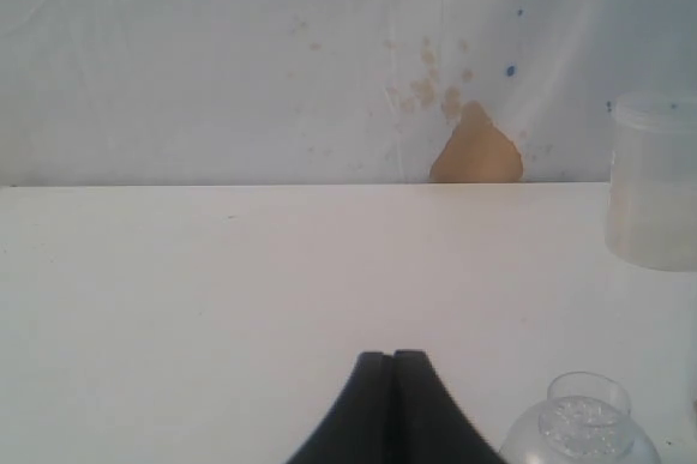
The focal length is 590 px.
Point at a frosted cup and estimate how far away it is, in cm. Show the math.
Position in the image: (666, 181)
Opposite edges: (667, 270), (677, 93)
Size in pixels = sqrt((677 - 667)**2 + (270 - 93)**2) = 177 px
Physical size ~ 15.3 cm
Depth = focal length * physical size / size in pixels = 590 * 15.3 / 177 = 51.0 cm
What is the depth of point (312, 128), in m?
0.694
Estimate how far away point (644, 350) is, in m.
0.426
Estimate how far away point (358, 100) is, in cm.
67.2
